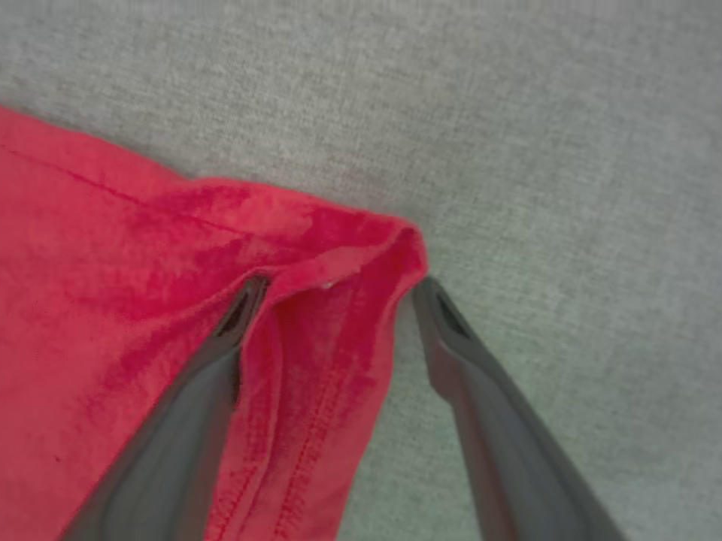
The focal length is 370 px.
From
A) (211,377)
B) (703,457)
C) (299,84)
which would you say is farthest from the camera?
(703,457)

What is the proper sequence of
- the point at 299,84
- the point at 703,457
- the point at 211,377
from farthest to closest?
the point at 703,457, the point at 299,84, the point at 211,377

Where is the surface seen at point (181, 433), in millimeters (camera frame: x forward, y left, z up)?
(62, 31, -28)

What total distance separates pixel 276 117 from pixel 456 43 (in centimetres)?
5.1

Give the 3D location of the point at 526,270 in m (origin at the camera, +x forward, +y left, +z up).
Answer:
(0.105, -0.046, 0.000)

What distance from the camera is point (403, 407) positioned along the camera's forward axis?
10.8 centimetres

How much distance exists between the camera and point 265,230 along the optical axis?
0.094 meters

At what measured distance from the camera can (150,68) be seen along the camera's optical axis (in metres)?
0.087

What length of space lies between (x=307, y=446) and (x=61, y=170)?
0.324 ft

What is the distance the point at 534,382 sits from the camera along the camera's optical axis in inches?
4.35

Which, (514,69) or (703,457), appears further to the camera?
(703,457)

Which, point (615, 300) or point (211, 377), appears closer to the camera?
point (211, 377)

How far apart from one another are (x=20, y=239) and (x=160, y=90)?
53 mm

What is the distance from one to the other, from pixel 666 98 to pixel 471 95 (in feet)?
0.189

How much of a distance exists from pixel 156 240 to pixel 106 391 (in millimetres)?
45

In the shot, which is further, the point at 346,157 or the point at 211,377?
the point at 346,157

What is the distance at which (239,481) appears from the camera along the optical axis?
0.338 ft

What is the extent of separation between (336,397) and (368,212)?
5.2cm

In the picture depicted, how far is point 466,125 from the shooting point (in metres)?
0.098

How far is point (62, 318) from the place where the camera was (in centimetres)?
9.2

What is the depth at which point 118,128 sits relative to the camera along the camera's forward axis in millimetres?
88

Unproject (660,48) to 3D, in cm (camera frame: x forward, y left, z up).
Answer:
(10.2, -8.4, 6.2)

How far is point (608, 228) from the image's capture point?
106 mm
